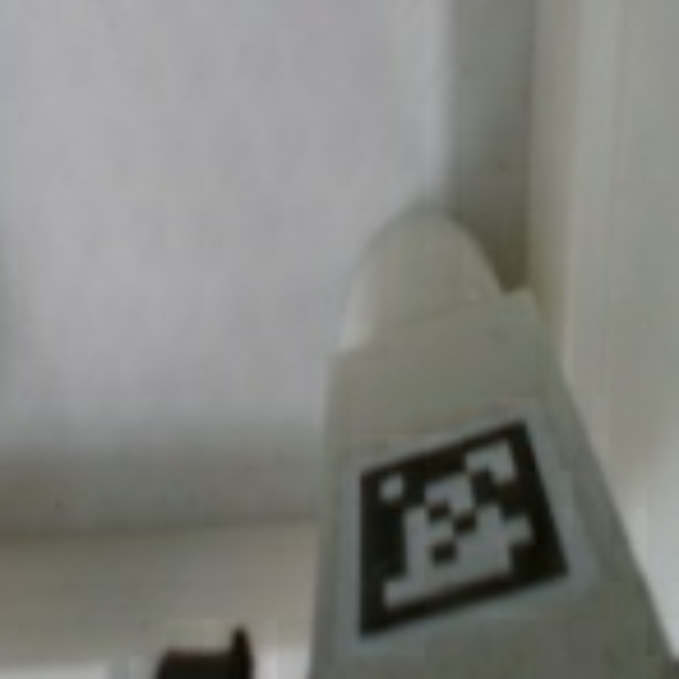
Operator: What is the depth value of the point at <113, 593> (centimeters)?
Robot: 13.8 cm
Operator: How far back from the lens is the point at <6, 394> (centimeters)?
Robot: 14.4 cm
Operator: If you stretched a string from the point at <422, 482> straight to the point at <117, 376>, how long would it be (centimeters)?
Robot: 7.8 cm
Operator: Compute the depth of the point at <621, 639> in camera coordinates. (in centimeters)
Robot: 6.0 cm
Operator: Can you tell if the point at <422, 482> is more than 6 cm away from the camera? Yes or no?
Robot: Yes
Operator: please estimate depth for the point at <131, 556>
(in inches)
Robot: 5.7 in
